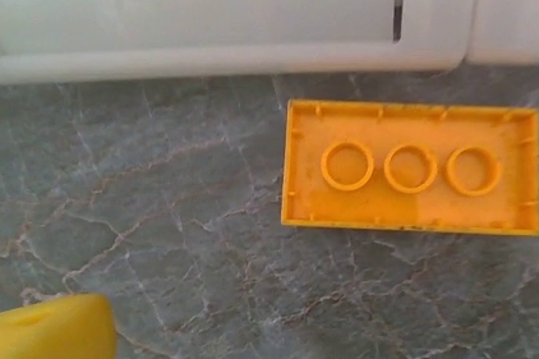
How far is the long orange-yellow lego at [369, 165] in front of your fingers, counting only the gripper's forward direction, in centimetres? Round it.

4 centimetres

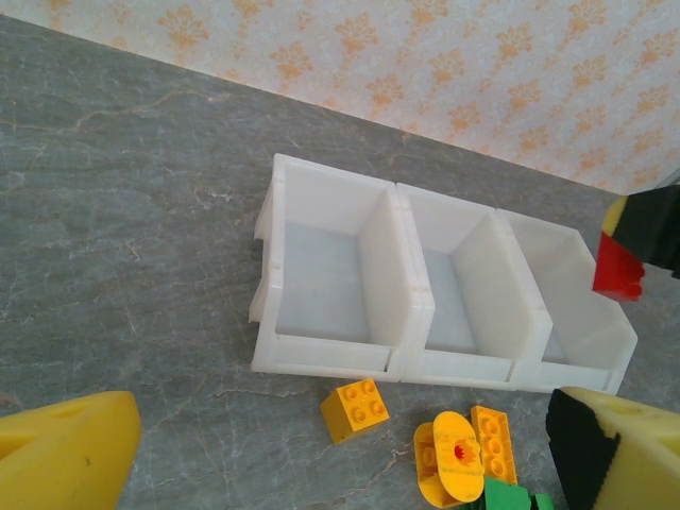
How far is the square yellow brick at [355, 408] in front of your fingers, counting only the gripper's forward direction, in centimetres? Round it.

15 centimetres

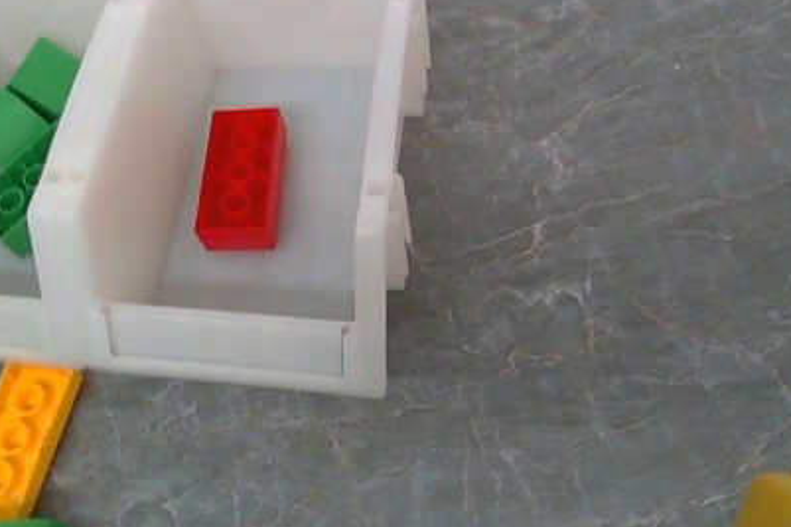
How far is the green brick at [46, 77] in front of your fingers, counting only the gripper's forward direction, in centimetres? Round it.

31 centimetres

